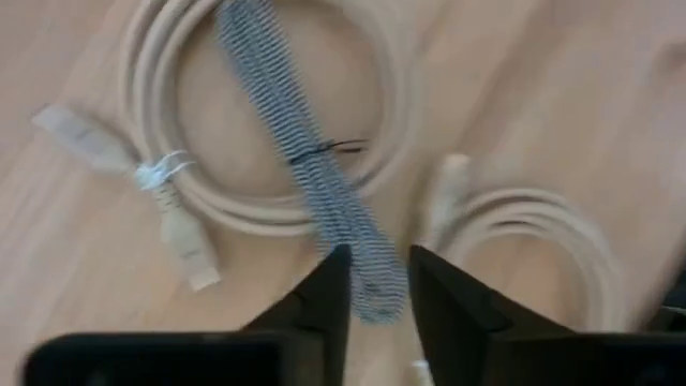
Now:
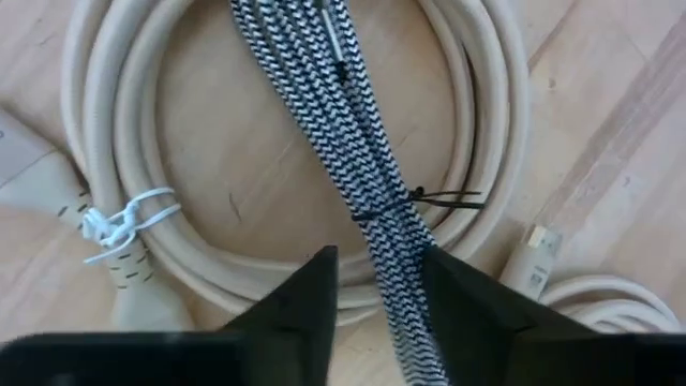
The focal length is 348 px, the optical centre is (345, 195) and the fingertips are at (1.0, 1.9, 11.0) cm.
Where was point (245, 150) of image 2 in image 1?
[232, 127]
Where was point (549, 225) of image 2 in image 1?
[462, 152]
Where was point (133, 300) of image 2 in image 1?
[172, 220]
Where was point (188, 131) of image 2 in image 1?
[194, 115]
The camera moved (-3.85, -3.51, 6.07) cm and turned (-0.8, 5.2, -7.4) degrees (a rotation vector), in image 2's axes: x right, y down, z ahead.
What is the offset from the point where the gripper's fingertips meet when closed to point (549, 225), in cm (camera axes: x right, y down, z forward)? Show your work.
Match in image 1: (462, 152)
Lens distortion: small
With the camera's turn undone = (462, 152) rotated by (0.8, -5.2, 7.4) degrees = (433, 161)
Parallax in x = 433 - 549 = -116 px
Pixels from centre = 433 - 345 = 88 px
Depth = (focal length · move right - pixels from centre · move ahead) / parallax = (348 · (-3.85) - 88 · 6.07) / (-116) = (-1339.8 - 534.16) / (-116) = -1873.96 / (-116) = 16.2 cm
Right of the camera = (x - centre x) · depth / focal length = (549 - 345) · 16.2 / 348 = 9.5 cm
Down from the camera = (y - centre y) · depth / focal length = (225 - 195) · 16.2 / 348 = 1.4 cm
From the fingertips = (right, down, depth) - fingertips = (9.5, 1.4, 16.2) - (1.0, 1.9, 11.0) = (8.5, -0.5, 5.2) cm
Between the fingers? no
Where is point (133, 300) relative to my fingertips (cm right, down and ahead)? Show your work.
Match in image 1: (172, 220)
Lens distortion: small
With the camera's turn undone = (172, 220) rotated by (0.8, -5.2, 7.4) degrees = (129, 191)
Parallax in y = 191 - 300 = -109 px
Pixels from centre = 191 - 195 = -4 px
Depth = (focal length · move down - pixels from centre · move ahead) / parallax = (348 · (-3.51) - (-4) · 6.07) / (-109) = (-1221.48 - (-24.28)) / (-109) = -1197.2 / (-109) = 11.0 cm
Right of the camera = (x - centre x) · depth / focal length = (133 - 345) · 11.0 / 348 = -6.7 cm
Down from the camera = (y - centre y) · depth / focal length = (300 - 195) · 11.0 / 348 = 3.3 cm
From the fingertips = (right, down, depth) - fingertips = (-6.7, 3.3, 11.0) - (1.0, 1.9, 11.0) = (-7.7, 1.4, 0.0) cm
Between the fingers? no
